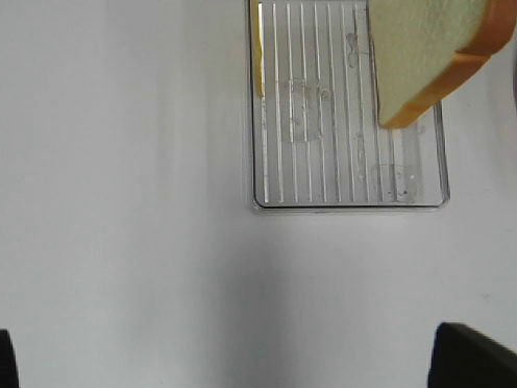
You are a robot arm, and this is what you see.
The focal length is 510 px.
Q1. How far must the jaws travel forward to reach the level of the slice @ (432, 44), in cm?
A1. 24.3 centimetres forward.

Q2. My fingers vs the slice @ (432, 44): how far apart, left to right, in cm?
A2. Around 13.5 centimetres right.

